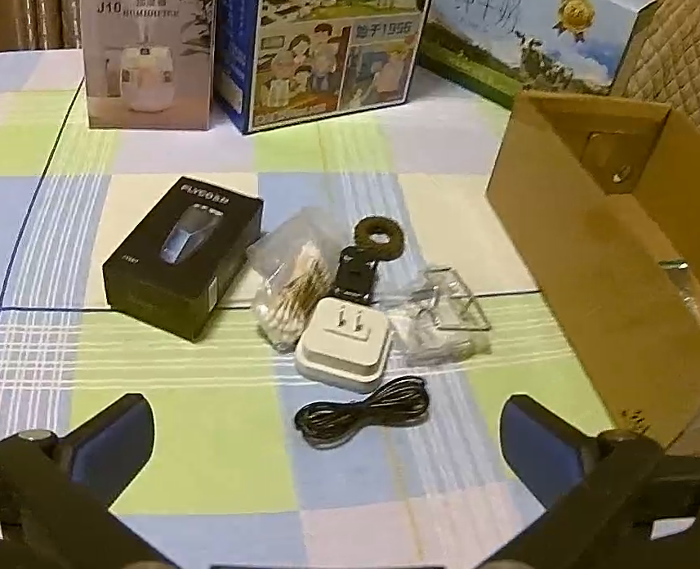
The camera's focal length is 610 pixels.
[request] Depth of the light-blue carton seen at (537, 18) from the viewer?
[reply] About 672mm.
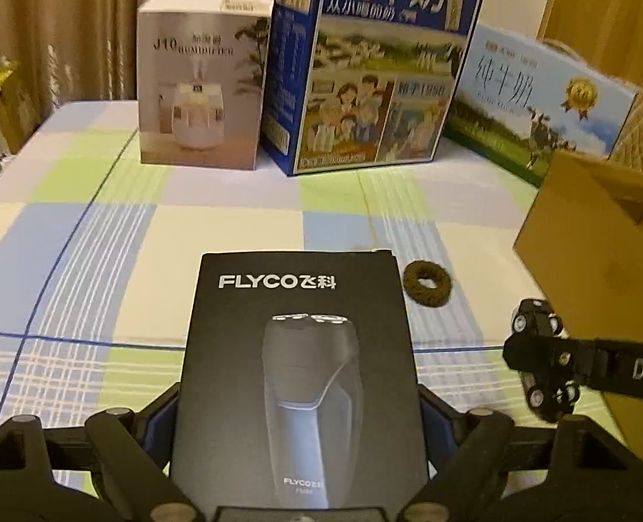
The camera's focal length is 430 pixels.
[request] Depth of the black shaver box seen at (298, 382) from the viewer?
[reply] About 129mm.
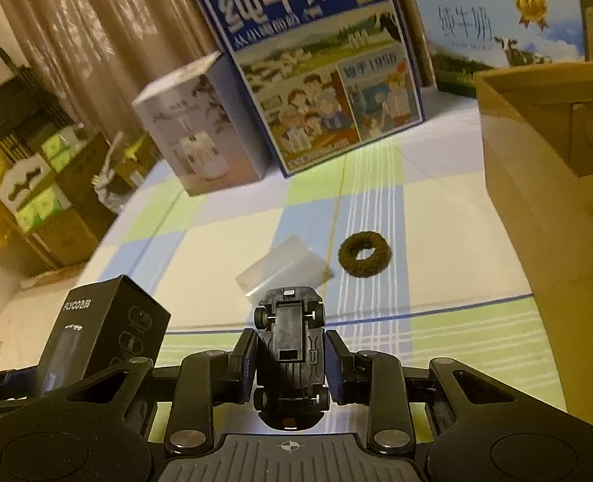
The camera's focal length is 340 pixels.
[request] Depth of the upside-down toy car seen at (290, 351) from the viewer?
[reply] About 131mm.
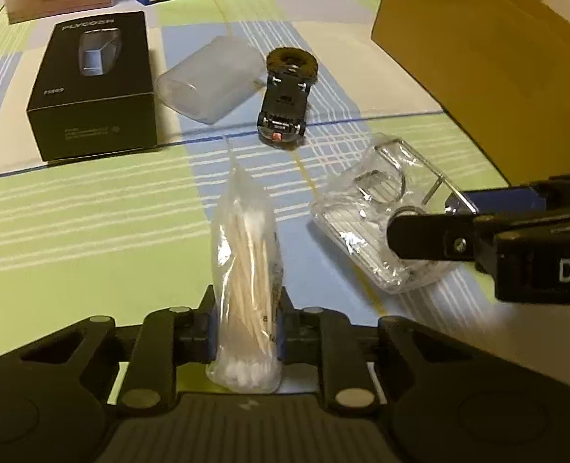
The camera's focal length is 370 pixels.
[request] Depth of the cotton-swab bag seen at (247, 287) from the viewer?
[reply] About 132mm.
